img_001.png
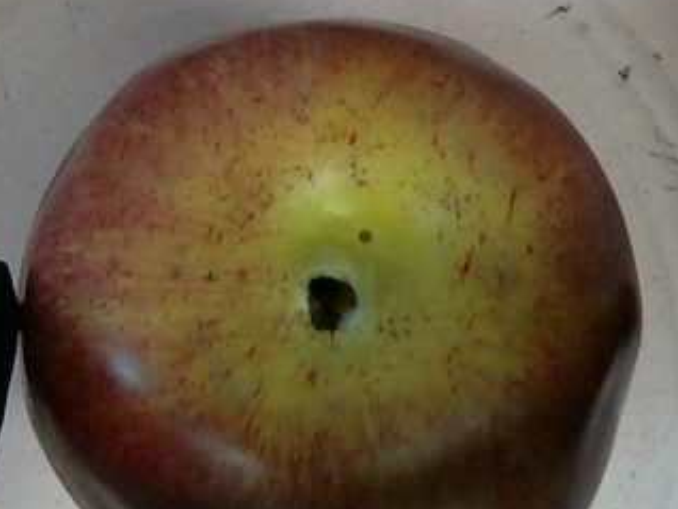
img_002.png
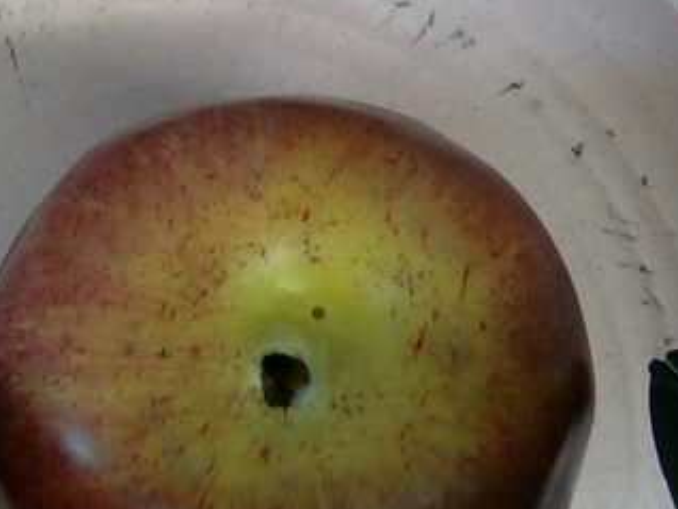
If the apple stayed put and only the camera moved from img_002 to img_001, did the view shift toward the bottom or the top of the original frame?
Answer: the bottom
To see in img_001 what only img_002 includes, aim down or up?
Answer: up
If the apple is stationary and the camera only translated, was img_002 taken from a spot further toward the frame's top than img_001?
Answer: yes
